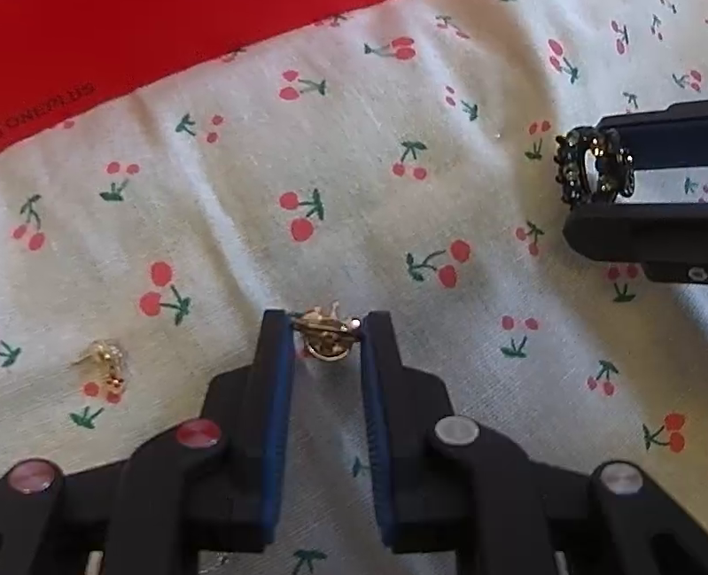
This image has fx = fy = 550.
In the real scene, the spot at (50, 301) and the spot at (594, 485) are separated by 0.127 m, point to point.
When the spot at (46, 304) and the spot at (594, 485) are compared by distance to the camera, the closer is the spot at (594, 485).
Relative to the camera, the spot at (234, 123) sits at a depth of 0.149 m.
The estimated depth of the spot at (237, 362) from the camera is 0.129 m.
In camera coordinates, the spot at (84, 72) has a depth of 0.134 m.
The camera is separated from the spot at (116, 188) by 0.138 m.
